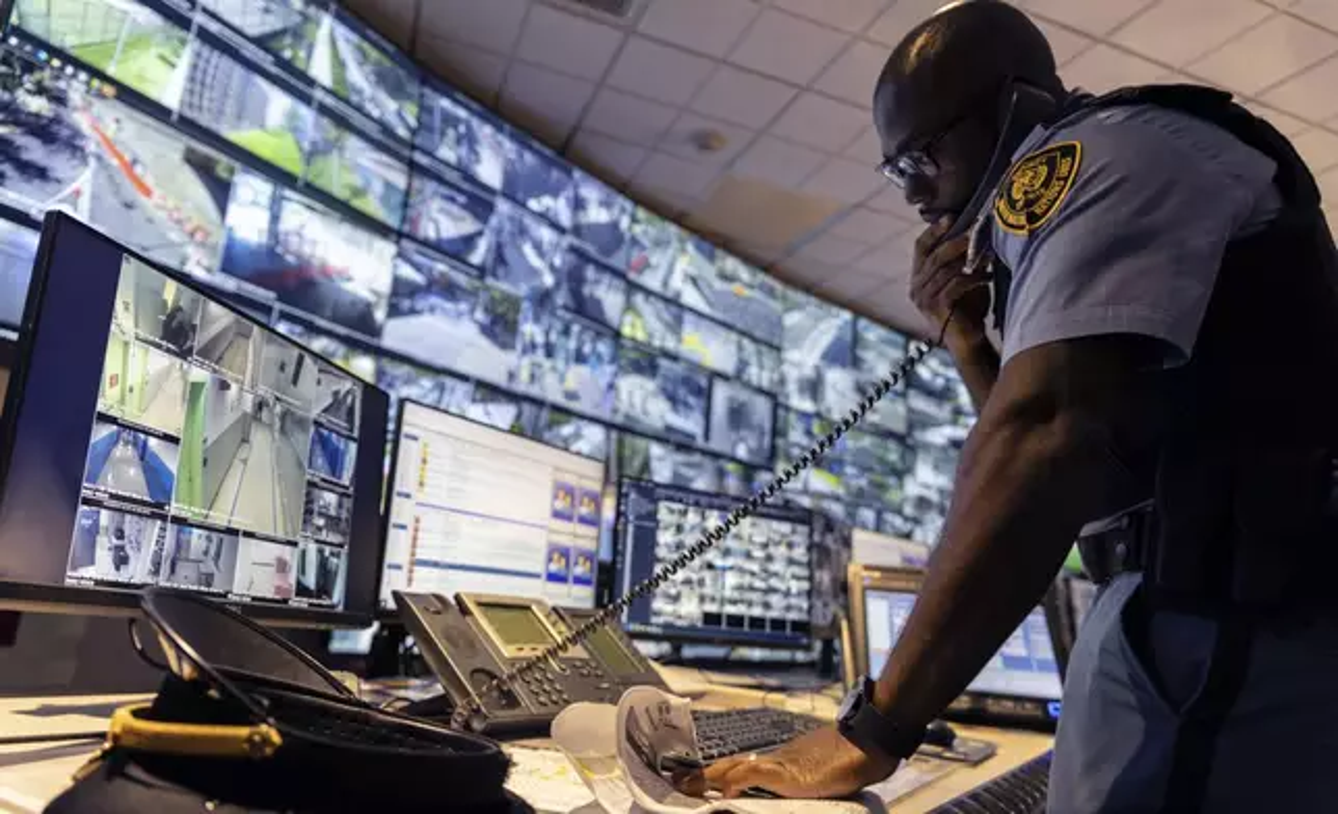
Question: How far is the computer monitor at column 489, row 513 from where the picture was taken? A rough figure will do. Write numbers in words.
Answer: one thousand nine hundred fifty-eight millimetres

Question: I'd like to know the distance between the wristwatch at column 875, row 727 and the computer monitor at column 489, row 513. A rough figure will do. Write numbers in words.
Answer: one thousand eighty-eight millimetres

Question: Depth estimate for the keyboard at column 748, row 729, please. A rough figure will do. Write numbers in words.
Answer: one thousand four hundred ninety-one millimetres

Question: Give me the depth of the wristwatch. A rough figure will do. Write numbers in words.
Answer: one thousand nine millimetres

